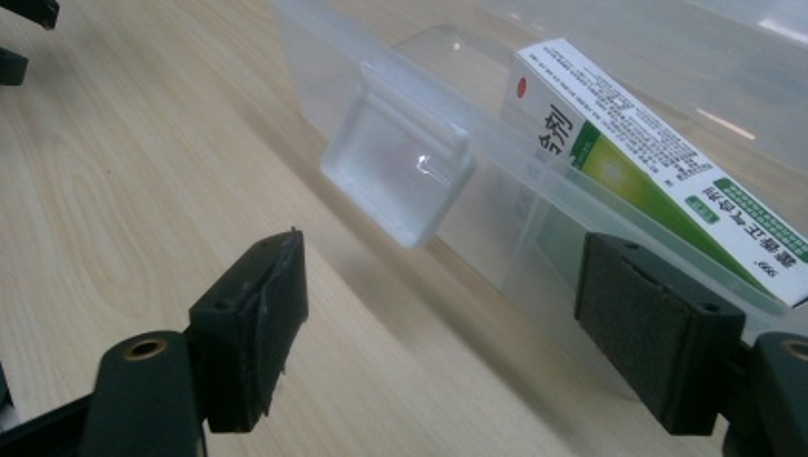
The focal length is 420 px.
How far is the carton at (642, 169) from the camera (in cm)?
15.4
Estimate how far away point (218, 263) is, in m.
0.234
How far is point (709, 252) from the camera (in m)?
0.134
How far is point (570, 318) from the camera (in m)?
0.189
